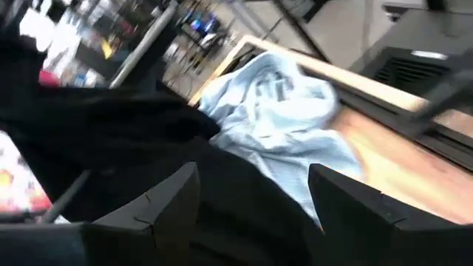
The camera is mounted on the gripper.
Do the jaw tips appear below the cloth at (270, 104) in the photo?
yes
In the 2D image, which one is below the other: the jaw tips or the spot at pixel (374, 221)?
the spot at pixel (374, 221)
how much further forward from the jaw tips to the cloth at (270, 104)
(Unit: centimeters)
around 28.9 centimetres
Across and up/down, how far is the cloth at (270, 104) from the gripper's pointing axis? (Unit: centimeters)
right: 4.7 centimetres / down: 3.9 centimetres
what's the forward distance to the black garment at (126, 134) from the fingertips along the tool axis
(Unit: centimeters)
around 14.7 centimetres
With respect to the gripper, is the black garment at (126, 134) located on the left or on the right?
left
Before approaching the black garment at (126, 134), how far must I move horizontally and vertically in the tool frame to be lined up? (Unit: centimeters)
left: 12.9 centimetres / down: 3.7 centimetres
